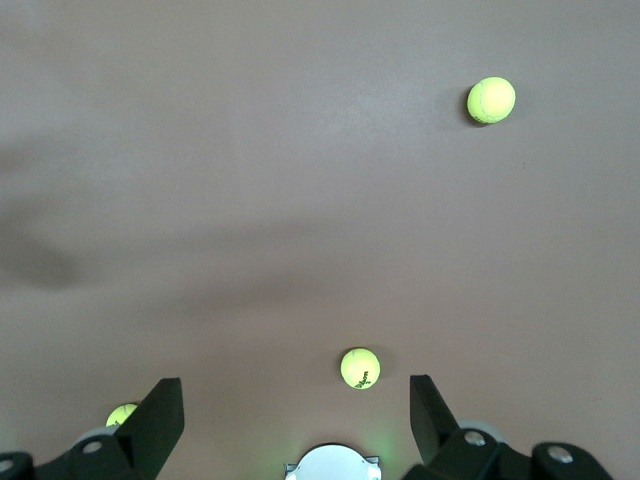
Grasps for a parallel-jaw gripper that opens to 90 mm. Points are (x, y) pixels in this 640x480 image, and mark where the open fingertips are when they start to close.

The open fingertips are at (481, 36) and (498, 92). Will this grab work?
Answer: No

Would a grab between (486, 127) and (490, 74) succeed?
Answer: Yes

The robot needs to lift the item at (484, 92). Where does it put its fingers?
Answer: [[481, 73], [494, 128]]

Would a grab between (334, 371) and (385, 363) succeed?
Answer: Yes

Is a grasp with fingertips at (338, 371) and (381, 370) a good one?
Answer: Yes

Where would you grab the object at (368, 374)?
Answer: [[335, 369], [384, 363]]

